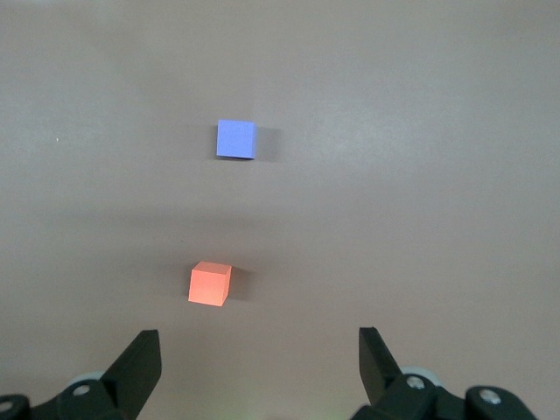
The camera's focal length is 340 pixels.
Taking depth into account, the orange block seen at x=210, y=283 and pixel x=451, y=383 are 52.8 cm apart.
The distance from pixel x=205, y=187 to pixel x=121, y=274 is 24.7 cm.
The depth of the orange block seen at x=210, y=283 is 60.9 cm.
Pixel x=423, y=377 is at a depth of 10.8 cm.
